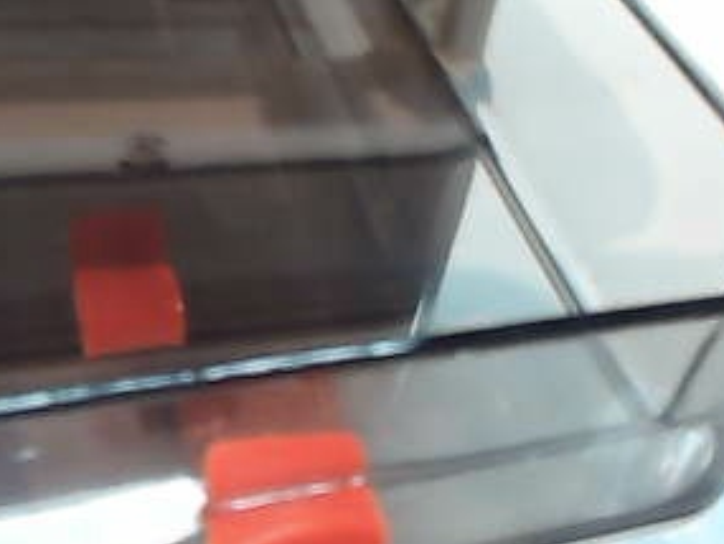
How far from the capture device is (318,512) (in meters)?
0.099

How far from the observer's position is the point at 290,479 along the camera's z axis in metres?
0.101

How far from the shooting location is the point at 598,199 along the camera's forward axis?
0.266 m

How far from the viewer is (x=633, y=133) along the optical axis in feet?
0.952

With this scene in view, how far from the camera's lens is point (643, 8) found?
0.338m

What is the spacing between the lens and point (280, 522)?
3.84 inches
